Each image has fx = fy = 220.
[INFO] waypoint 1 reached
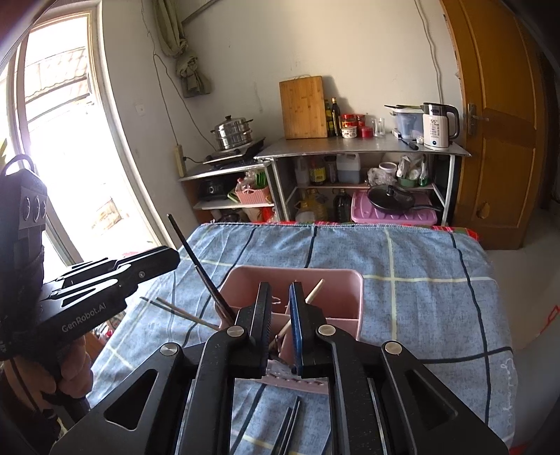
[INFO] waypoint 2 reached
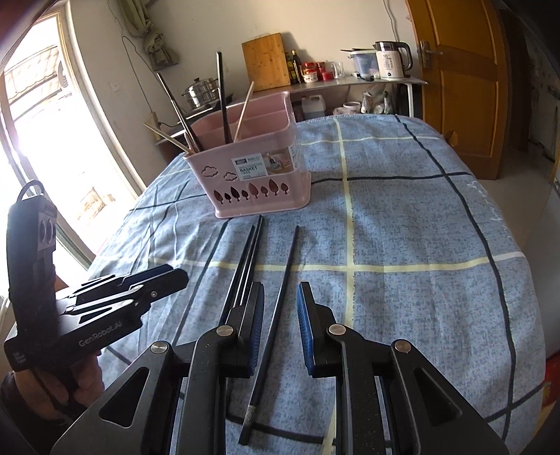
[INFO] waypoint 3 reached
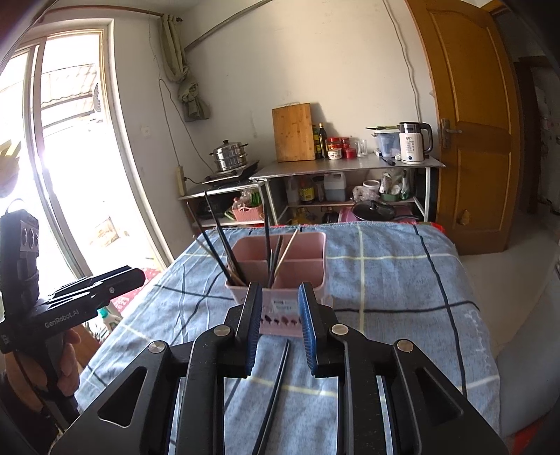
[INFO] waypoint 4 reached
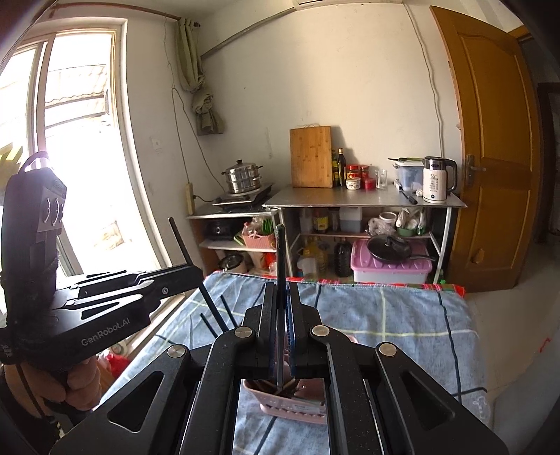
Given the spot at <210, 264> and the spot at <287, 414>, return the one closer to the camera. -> the spot at <287, 414>
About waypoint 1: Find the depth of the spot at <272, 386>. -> 9.5 inches
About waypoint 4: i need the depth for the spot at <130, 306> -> 3.5 inches
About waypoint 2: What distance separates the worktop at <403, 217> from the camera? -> 8.5 inches
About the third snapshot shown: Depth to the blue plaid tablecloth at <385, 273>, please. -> 15.5 inches
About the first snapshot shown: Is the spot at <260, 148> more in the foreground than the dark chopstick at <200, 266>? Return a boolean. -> false
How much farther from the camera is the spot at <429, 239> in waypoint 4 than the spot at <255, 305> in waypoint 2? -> 45.2 inches
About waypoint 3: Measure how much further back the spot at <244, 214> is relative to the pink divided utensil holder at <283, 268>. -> 45.5 inches
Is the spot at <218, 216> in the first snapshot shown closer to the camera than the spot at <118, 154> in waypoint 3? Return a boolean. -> false
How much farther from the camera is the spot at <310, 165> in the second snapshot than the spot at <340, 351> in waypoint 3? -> 11.1 inches
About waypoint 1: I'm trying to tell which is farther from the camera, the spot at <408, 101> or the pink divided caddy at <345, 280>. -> the spot at <408, 101>
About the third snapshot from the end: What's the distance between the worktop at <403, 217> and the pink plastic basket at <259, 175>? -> 7.1 inches
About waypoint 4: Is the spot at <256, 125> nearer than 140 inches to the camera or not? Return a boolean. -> true
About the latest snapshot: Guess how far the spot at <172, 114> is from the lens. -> 49.7 inches
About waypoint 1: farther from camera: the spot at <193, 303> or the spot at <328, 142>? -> the spot at <328, 142>
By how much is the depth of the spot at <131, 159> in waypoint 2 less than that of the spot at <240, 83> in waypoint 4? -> 9.3 inches
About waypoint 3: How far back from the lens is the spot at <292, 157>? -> 61.5 inches
